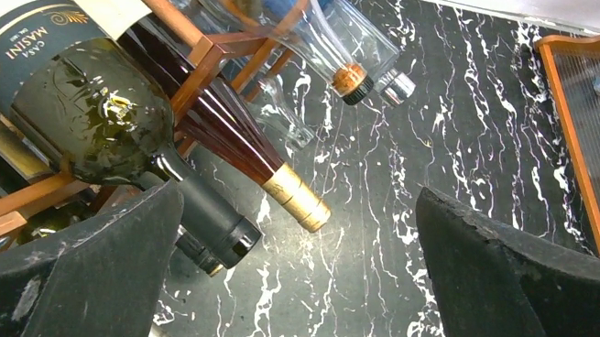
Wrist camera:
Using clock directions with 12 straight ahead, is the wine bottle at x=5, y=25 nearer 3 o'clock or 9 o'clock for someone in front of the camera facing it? 3 o'clock
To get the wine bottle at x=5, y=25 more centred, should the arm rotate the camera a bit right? no
